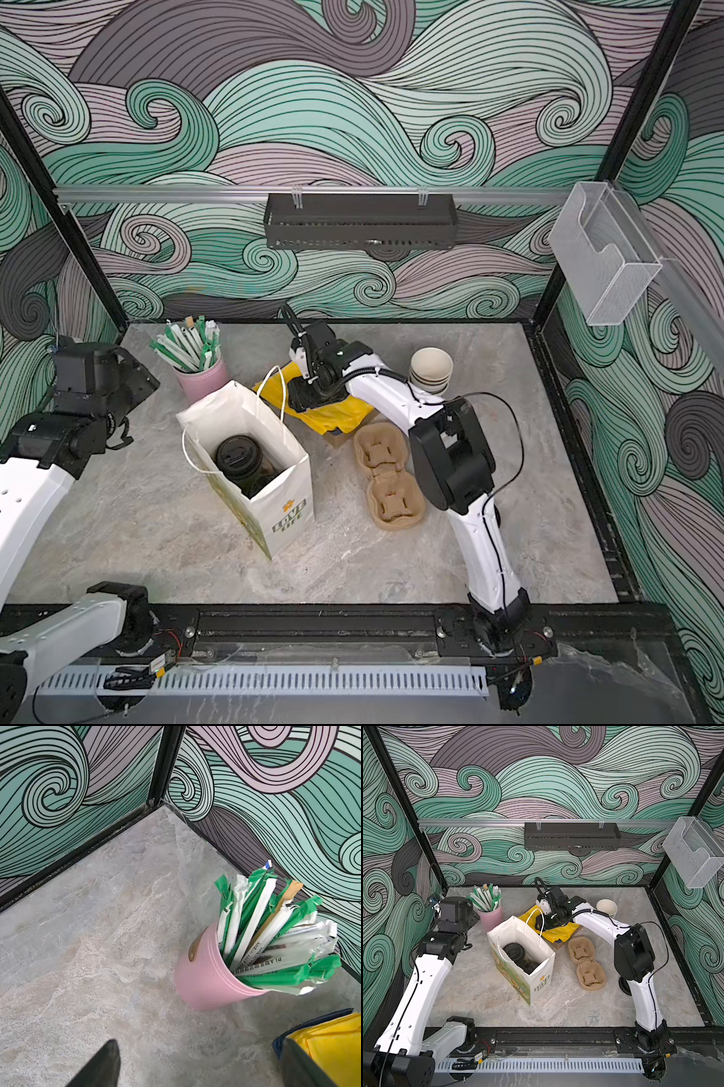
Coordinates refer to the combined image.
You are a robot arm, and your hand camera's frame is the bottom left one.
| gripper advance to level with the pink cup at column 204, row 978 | 174 millimetres |
